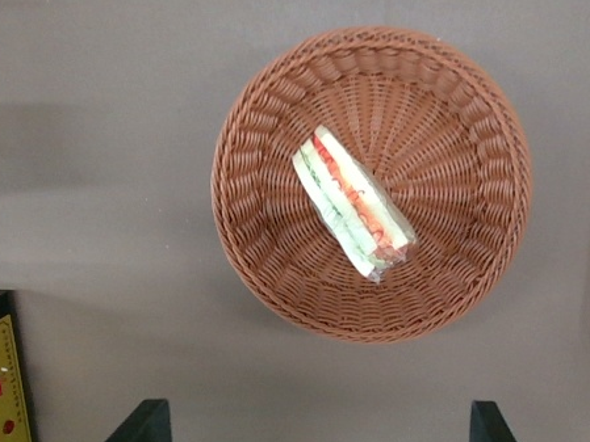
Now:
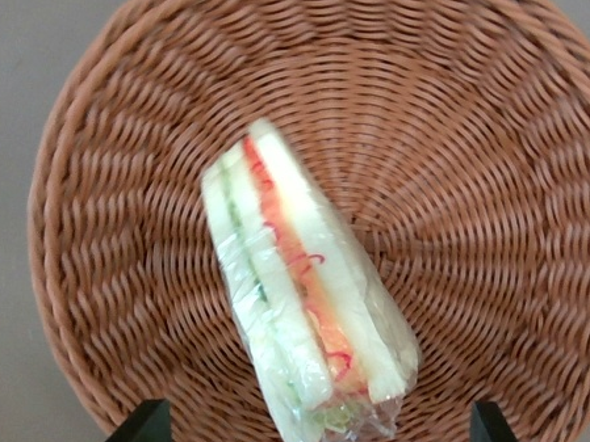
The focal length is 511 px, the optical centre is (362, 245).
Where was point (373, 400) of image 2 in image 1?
[395, 248]
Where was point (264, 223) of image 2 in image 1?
[332, 179]
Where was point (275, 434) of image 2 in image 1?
[343, 296]
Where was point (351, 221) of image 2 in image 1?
[373, 173]
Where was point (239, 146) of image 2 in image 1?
[310, 141]
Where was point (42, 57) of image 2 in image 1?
[193, 104]
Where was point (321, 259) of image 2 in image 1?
[363, 192]
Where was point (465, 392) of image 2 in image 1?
[446, 262]
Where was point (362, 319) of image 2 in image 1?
[385, 215]
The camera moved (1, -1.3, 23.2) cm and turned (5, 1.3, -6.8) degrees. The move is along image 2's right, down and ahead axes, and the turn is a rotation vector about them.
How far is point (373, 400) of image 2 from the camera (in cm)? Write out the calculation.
Match in image 1: (395, 248)
Lens distortion: small
Without the rotation = (395, 248) rotated by (-5, -1.3, 6.8) degrees = (380, 296)
Parallax in y = 296 − 400 = -104 px
Pixels from centre = 296 − 245 = 51 px
Depth = (focal length × move down − pixels from centre × move ahead) ÷ parallax = (511 × (-1.3) − 51 × 23.2) ÷ (-104) = (-664.3 − 1183.2) ÷ (-104) = -1847.5 ÷ (-104) = 17.8 cm
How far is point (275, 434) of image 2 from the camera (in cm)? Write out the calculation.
Match in image 1: (343, 296)
Lens distortion: small
Without the rotation = (343, 296) rotated by (-5, -1.3, 6.8) degrees = (322, 338)
Parallax in y = 338 − 434 = -96 px
Pixels from centre = 338 − 245 = 93 px
Depth = (focal length × move down − pixels from centre × move ahead) ÷ parallax = (511 × (-1.3) − 93 × 23.2) ÷ (-96) = (-664.3 − 2157.6) ÷ (-96) = -2821.9 ÷ (-96) = 29.4 cm
